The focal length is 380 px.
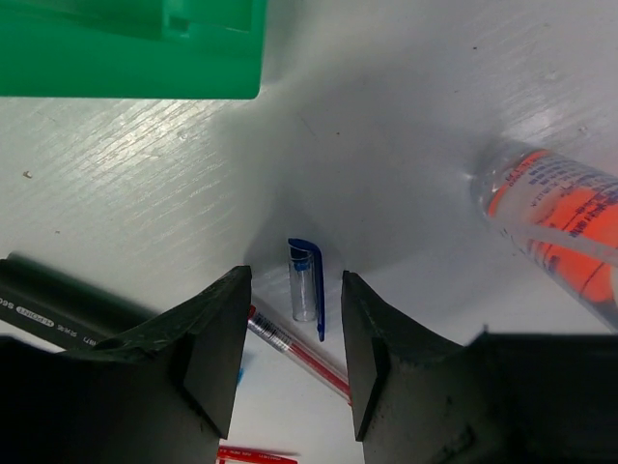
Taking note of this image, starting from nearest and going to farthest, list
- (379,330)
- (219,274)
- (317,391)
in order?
1. (379,330)
2. (219,274)
3. (317,391)

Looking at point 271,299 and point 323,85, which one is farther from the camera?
point 271,299

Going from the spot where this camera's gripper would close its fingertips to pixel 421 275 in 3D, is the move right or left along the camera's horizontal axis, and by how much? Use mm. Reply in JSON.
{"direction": "right", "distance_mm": 53}

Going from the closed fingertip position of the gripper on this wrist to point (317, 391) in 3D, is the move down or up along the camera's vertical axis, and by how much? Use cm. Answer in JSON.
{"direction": "down", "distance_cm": 5.9}

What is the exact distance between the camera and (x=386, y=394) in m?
0.062

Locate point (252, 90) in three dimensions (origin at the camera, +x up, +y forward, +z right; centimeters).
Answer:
(3.8, 9.8, -1.5)

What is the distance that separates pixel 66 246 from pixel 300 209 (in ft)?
0.301

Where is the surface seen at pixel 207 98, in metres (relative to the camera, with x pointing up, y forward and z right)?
(0.032, 0.087, -0.024)

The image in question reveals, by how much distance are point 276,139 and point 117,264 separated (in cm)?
8.0

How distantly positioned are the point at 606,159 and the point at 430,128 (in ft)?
0.229

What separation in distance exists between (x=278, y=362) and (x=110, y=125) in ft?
0.390

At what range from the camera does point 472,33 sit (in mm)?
119

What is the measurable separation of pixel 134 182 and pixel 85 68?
3.08 inches

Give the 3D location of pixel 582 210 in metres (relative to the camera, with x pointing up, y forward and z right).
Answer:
(0.006, 0.093, 0.068)

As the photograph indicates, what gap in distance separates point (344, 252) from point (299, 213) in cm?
2.5

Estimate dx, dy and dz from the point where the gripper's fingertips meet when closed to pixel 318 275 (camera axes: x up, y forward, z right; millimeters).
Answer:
(1, 5, 10)

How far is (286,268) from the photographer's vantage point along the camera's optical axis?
0.153 meters

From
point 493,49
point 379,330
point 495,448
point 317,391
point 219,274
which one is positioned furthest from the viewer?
point 317,391

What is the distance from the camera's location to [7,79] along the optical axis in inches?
2.14

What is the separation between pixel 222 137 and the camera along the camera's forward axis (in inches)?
5.12

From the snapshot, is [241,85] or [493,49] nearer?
[241,85]

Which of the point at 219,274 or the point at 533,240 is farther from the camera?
the point at 219,274

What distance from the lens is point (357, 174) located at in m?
0.138

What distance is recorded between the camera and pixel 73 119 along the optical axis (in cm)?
12.5

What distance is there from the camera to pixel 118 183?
0.135m

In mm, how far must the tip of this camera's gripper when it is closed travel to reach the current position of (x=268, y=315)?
25

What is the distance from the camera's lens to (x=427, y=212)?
14.5cm
